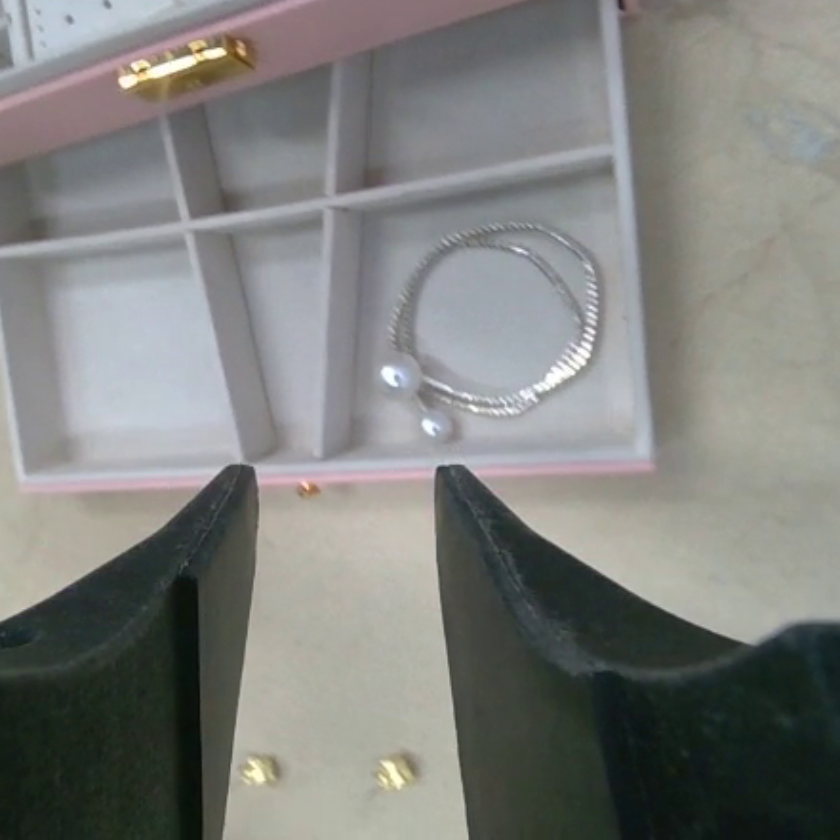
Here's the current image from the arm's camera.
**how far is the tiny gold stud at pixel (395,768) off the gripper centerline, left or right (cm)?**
Looks like 1.7 centimetres to the right.

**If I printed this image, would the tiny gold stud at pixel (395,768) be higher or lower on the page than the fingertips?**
In the image, the tiny gold stud at pixel (395,768) appears lower than the fingertips.

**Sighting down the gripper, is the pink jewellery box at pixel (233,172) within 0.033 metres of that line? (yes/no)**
No.

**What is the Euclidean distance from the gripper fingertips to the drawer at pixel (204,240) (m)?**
0.145 metres, roughly.

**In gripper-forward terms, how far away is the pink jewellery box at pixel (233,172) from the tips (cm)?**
Still 15.3 centimetres.

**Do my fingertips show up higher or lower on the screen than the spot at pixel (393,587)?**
The fingertips are higher in the picture.

